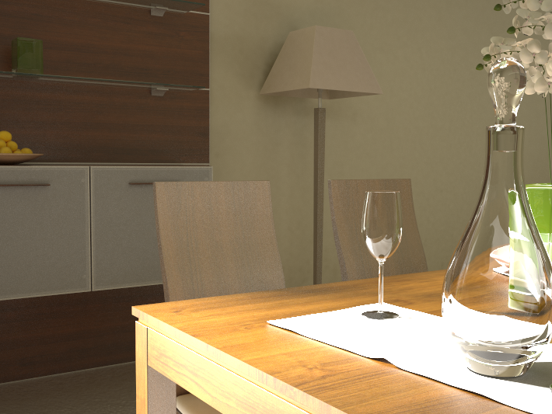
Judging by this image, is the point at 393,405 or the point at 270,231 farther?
the point at 270,231

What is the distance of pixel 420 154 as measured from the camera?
186 inches

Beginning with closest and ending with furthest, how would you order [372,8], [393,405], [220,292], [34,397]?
[393,405] < [220,292] < [34,397] < [372,8]

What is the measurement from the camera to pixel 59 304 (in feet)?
11.2

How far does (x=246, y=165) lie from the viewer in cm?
399

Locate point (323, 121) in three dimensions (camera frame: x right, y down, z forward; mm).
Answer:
(268, -478, 3852)

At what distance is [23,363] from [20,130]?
3.65ft

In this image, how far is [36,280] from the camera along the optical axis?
302 cm

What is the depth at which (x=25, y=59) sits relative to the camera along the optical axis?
308cm

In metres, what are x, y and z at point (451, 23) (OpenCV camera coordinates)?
(1.23, -1.29, 4.80)

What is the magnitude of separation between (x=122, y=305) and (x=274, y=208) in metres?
1.07

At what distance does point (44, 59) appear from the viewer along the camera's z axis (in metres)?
3.32

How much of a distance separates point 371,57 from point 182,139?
4.77ft

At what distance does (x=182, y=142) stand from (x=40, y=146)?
0.73 m

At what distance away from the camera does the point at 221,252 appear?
1.89m

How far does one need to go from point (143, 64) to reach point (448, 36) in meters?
2.30

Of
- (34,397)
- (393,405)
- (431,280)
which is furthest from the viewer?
(34,397)

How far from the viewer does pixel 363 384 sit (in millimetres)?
894

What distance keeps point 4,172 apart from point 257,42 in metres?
1.67

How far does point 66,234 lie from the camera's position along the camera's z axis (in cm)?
308

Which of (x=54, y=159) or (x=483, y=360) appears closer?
(x=483, y=360)

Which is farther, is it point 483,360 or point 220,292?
point 220,292

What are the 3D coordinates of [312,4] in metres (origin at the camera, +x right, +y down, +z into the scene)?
(0.22, -1.22, 4.16)
